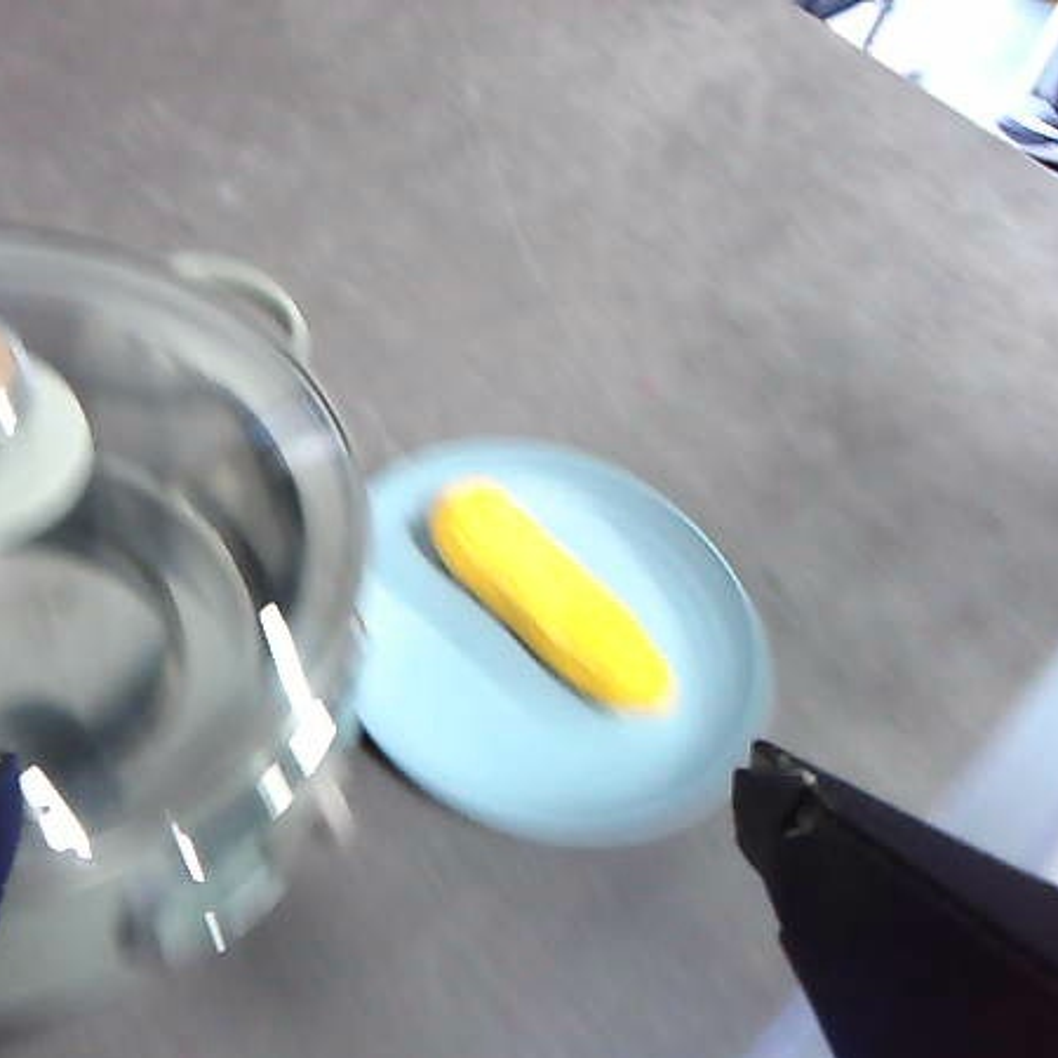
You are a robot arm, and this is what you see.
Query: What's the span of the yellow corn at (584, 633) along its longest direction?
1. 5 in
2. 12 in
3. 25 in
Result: 1
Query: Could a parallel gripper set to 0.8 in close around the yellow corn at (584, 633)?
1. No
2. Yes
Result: 1
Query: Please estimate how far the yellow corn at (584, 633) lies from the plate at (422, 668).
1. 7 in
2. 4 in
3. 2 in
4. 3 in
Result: 4
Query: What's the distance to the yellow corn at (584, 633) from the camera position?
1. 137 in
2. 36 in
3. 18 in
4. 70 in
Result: 3
